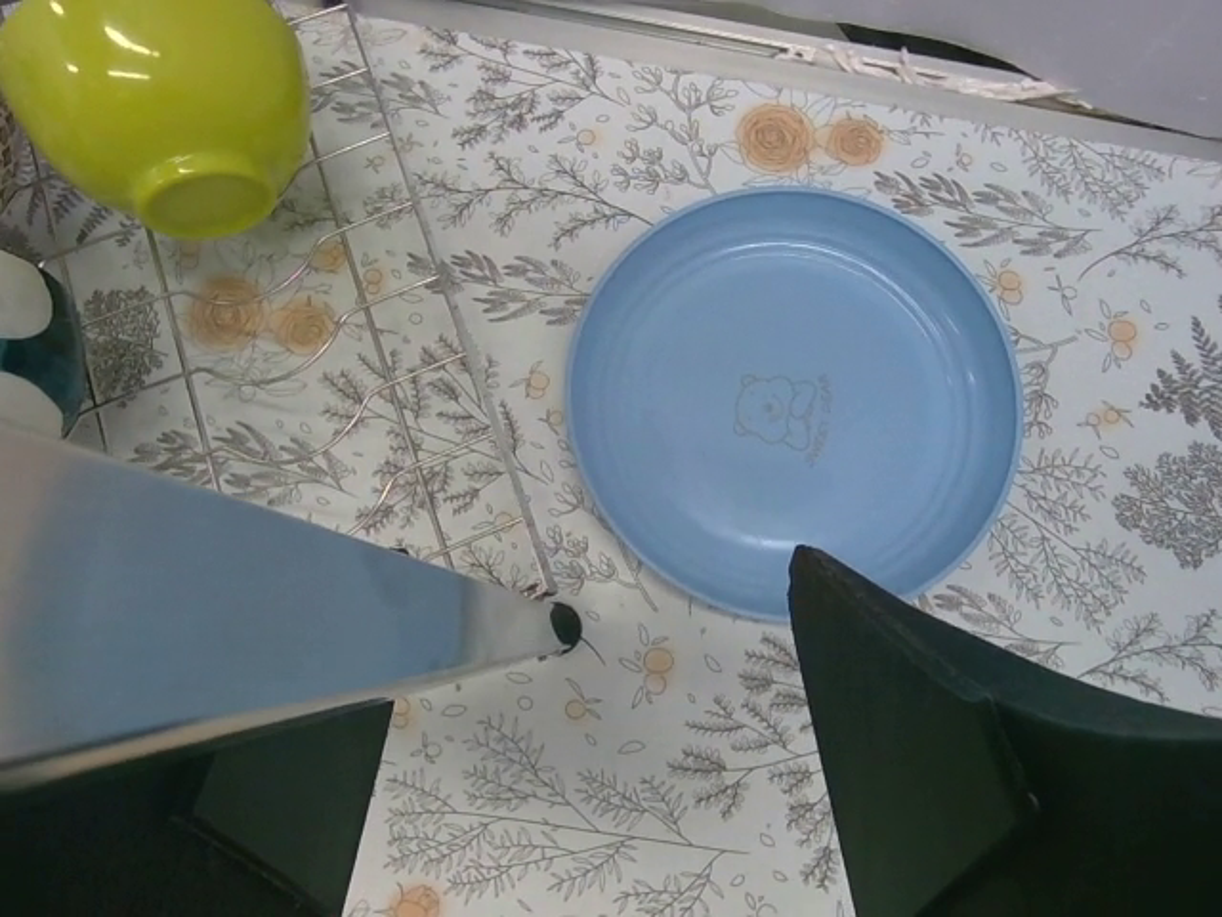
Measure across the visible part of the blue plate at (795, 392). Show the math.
True size ≈ 20.3 cm
Opposite edges: (571, 444), (1013, 356)
Apparent size = sqrt((1013 - 571)^2 + (444 - 356)^2) = 451 px
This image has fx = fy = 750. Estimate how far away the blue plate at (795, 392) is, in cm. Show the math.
Distance from the camera = focal length * true size / apparent size = 750 * 20.3 / 451 = 33.8 cm
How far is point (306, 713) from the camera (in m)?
0.091
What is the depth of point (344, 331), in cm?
36.7
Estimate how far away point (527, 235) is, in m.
0.375
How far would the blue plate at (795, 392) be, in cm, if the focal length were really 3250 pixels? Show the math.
Distance from the camera = focal length * true size / apparent size = 3250 * 20.3 / 451 = 146.3 cm
